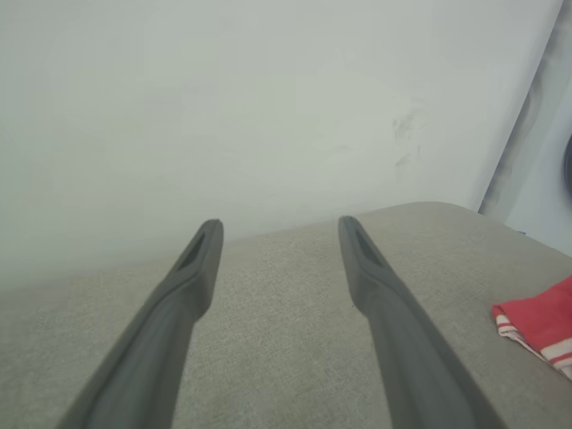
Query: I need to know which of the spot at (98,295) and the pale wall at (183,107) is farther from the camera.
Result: the pale wall at (183,107)
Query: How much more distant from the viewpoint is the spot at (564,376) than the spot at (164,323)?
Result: 15.8 cm
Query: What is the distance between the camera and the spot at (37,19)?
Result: 31.8 cm
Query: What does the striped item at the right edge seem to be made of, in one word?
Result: Fabric
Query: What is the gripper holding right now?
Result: Nothing, it's empty
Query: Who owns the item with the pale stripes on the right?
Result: The photo can't tell me who owns it.
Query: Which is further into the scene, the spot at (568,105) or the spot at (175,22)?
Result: the spot at (568,105)
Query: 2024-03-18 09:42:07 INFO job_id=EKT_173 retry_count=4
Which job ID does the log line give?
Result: The job ID in the log line is EKT_173.
